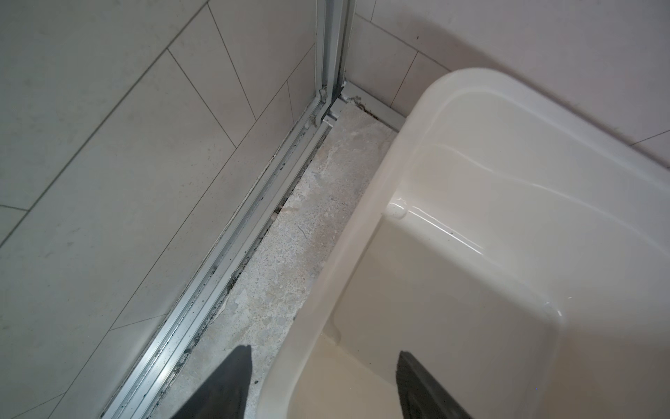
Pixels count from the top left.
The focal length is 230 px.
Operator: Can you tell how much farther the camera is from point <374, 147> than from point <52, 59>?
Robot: 211 mm
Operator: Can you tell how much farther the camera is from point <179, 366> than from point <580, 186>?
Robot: 98 mm
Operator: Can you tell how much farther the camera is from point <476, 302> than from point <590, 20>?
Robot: 120 mm
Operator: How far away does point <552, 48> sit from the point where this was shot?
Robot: 185 mm
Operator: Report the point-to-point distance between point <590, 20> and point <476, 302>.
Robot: 252 mm
